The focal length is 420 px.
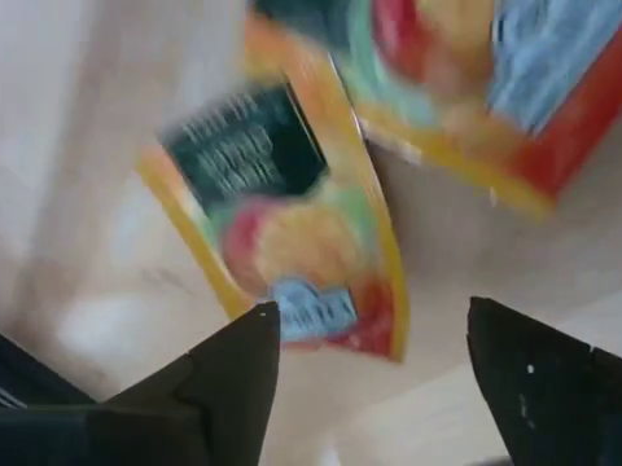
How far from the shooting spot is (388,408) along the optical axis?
6.32 inches

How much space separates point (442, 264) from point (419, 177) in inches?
1.09

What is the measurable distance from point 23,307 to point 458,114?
0.790ft

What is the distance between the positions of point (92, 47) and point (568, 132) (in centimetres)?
12.5

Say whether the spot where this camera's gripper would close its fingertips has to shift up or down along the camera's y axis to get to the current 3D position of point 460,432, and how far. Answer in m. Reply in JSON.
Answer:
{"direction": "down", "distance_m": 0.055}

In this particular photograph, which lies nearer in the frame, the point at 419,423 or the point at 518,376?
the point at 518,376

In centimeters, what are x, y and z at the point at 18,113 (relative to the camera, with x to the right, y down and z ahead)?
(-10.0, -4.1, 14.8)

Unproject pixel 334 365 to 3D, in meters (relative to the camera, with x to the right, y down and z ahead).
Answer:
(0.009, 0.050, 0.159)

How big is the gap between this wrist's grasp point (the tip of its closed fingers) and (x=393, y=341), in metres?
0.02

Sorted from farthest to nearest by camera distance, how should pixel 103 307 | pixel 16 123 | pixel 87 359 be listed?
pixel 87 359
pixel 103 307
pixel 16 123

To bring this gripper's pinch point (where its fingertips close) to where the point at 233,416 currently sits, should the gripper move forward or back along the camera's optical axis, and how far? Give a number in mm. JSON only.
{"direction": "back", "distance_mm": 38}

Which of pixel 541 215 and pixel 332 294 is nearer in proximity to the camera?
pixel 541 215

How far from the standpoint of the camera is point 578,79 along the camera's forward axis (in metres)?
0.07

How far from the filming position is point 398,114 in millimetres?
94

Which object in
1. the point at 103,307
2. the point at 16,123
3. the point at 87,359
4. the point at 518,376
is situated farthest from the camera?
the point at 87,359

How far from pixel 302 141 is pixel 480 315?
0.06 m

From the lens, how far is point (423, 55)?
0.09 meters

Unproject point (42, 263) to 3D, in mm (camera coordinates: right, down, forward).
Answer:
(-123, 14, 197)

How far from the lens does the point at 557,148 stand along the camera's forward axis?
8.2cm

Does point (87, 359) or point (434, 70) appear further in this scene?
point (87, 359)

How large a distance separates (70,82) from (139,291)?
0.282 feet

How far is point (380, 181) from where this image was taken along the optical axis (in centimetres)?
11.0

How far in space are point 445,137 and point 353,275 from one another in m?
0.05

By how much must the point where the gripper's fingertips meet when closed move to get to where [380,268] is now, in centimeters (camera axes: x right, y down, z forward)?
(0.4, -1.0, 0.6)

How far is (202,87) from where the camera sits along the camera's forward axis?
11.5 centimetres

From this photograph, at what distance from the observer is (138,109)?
0.420ft

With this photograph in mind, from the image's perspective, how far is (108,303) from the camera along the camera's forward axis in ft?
0.64
